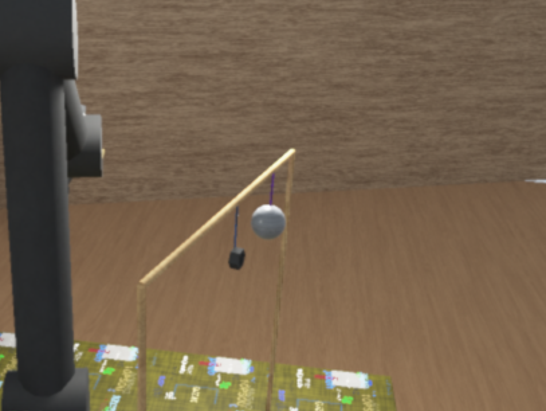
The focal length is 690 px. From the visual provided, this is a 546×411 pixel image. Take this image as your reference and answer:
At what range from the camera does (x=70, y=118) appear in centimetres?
90.4

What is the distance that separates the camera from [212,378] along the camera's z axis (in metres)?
1.174

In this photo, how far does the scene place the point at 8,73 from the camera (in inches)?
29.19

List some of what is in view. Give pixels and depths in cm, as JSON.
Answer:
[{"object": "ball", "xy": [268, 222], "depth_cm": 77.9}]

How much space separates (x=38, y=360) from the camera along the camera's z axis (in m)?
0.801

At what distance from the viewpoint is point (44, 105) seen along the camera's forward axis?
2.473 feet

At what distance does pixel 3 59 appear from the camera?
72.9cm
